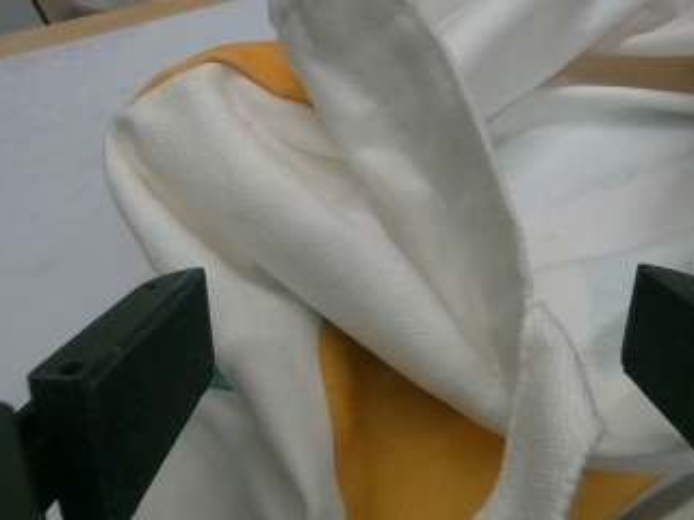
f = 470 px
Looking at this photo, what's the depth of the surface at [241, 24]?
34.3 cm

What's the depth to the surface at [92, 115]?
27.8 cm

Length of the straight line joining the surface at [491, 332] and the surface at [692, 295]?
4.4 cm

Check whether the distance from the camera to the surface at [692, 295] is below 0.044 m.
nope

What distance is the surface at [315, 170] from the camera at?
12.9 cm

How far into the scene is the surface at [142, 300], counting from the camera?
7.9 cm

